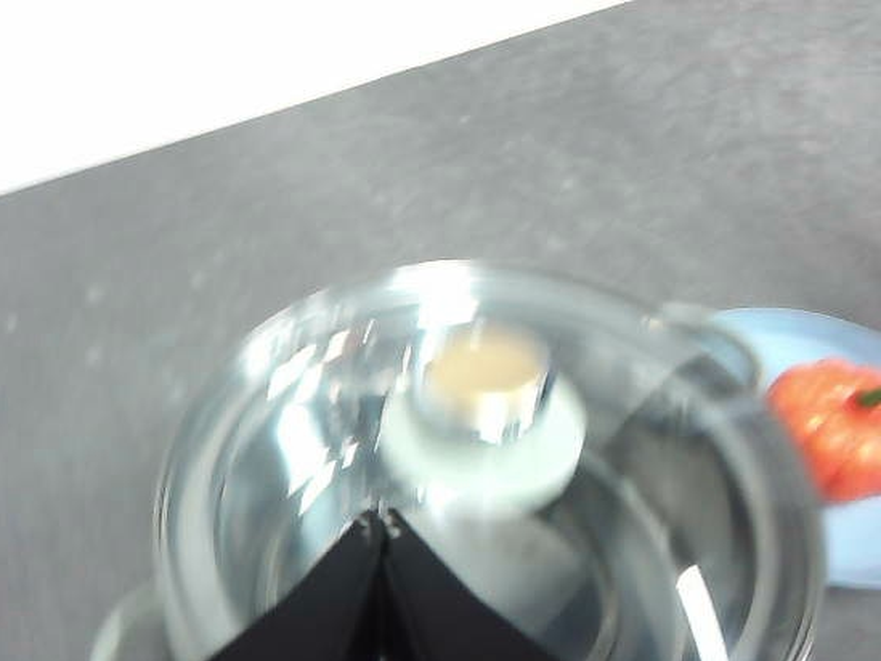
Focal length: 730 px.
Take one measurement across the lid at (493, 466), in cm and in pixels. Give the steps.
Physical span: about 23.9 cm
Edges: (169, 459), (801, 474)
Apparent span = sqrt((801 - 169)^2 + (474 - 459)^2) = 632 px
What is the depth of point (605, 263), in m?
0.57
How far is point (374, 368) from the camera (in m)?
0.35
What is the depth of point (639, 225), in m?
0.60
